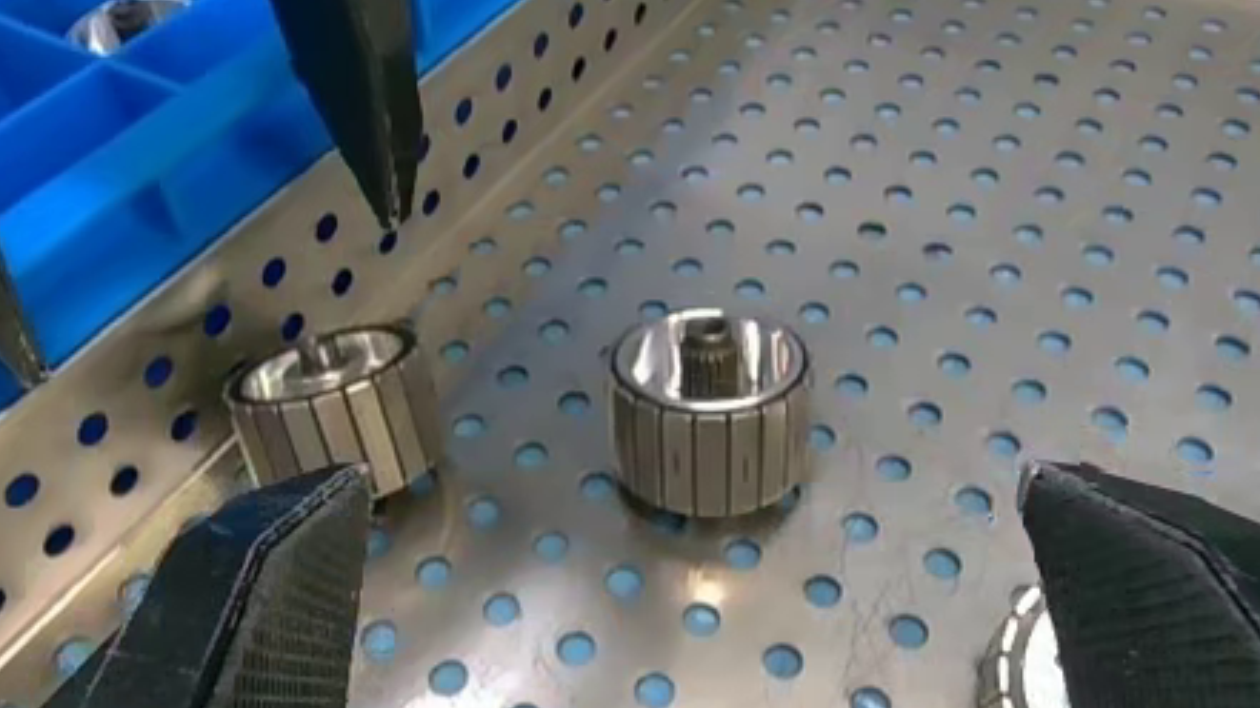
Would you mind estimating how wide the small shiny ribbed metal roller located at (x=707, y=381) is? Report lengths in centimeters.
3.3 cm.
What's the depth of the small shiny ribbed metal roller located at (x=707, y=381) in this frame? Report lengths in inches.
7.6 in.
